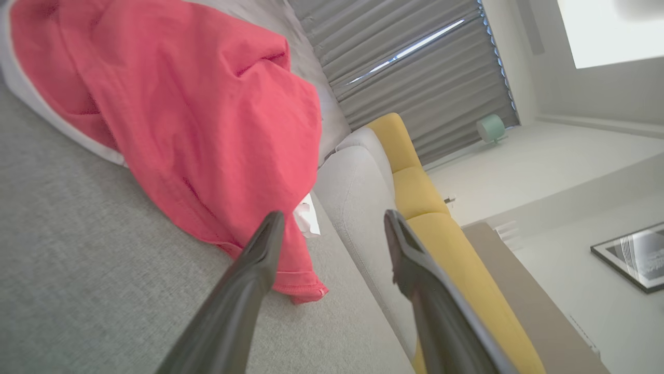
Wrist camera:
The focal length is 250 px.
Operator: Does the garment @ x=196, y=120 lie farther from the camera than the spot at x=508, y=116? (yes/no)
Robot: No
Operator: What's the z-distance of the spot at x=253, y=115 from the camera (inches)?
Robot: 7 inches, roughly.
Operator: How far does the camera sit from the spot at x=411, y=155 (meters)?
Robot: The spot at x=411, y=155 sits about 2.77 meters away.
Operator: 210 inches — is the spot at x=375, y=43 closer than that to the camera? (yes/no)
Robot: Yes
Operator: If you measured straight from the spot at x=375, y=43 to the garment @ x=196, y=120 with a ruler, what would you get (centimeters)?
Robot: Approximately 365 centimeters.
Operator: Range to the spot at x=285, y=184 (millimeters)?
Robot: Its depth is about 186 millimeters.
